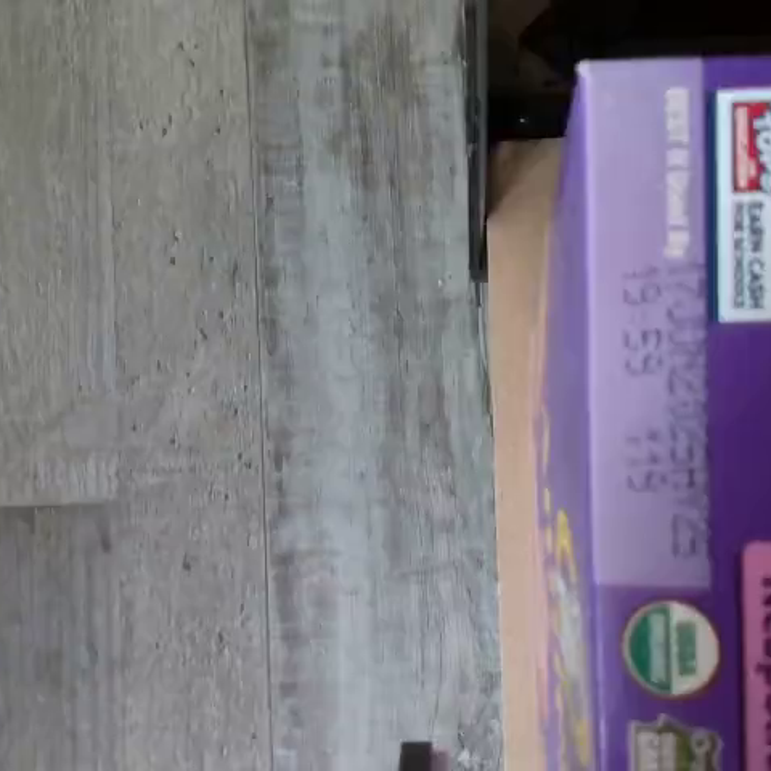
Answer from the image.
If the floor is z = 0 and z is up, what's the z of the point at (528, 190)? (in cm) 7.6 cm
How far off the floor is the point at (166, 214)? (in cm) 0.0 cm
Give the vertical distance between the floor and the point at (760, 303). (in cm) 27.5 cm
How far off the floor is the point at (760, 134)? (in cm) 27.6 cm
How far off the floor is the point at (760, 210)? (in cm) 27.6 cm
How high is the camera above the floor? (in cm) 37.8 cm
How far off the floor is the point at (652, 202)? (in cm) 27.4 cm
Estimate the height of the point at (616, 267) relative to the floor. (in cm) 27.4 cm
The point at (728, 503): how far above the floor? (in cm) 27.5 cm
